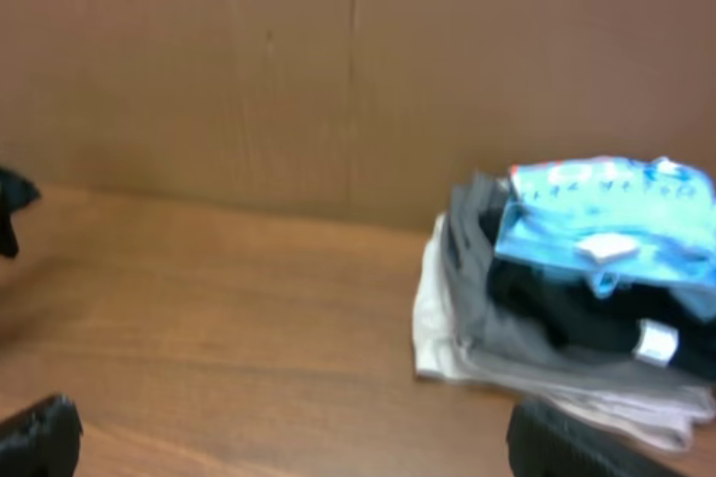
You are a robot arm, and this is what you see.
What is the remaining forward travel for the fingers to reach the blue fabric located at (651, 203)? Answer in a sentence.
The fingertips would draw level with the blue fabric located at (651, 203) after a forward move of 314mm.

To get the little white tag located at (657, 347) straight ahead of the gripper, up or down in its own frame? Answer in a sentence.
For pointing at the little white tag located at (657, 347), the required vertical shift in the tool frame is down.

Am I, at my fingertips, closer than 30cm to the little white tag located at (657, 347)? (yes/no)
No

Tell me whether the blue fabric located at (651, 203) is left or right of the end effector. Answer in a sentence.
Relative to the gripper, the blue fabric located at (651, 203) is on the right.

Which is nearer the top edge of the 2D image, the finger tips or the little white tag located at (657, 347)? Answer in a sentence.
The little white tag located at (657, 347) is closer to the top edge than the finger tips.

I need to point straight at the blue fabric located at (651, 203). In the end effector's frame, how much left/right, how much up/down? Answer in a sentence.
In the end effector's frame, pointing the fingers straight at the blue fabric located at (651, 203) calls for a shift of 314mm right and 55mm down.

